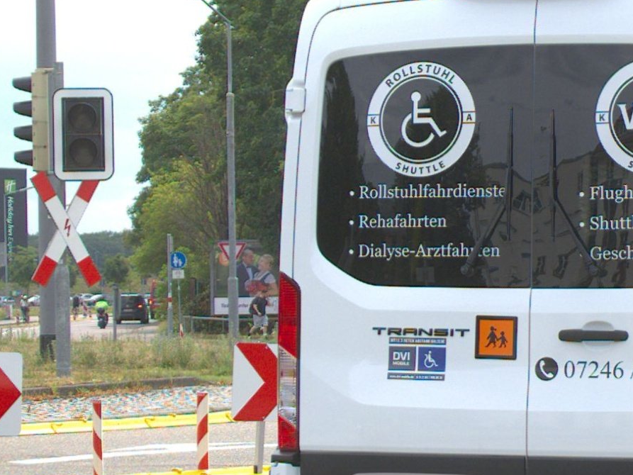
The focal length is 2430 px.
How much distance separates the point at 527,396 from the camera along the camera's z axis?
8.00 m

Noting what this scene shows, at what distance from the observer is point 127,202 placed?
26.2m

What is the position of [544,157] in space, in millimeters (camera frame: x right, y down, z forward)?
(751, -264, 8007)

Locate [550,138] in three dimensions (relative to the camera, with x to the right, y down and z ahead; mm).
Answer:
(786, -329, 8138)

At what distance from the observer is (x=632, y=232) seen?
313 inches

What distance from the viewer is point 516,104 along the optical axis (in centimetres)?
818

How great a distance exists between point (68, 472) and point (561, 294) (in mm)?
8767

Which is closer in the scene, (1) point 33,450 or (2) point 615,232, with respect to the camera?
(2) point 615,232

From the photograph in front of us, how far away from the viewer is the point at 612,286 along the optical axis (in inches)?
313

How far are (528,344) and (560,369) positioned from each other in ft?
0.54

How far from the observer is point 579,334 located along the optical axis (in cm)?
797

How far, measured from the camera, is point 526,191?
8.07 meters

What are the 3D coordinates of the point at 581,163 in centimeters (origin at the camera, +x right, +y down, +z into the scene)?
(87, -24, 796)

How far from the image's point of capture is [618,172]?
799 cm

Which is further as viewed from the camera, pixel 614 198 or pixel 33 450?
pixel 33 450

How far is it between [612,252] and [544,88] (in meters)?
0.58

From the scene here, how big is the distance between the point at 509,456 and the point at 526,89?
1219 mm

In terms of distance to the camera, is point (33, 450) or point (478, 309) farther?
point (33, 450)

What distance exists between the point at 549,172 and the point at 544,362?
628mm

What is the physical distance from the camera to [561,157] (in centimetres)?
798

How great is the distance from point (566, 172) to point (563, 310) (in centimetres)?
45
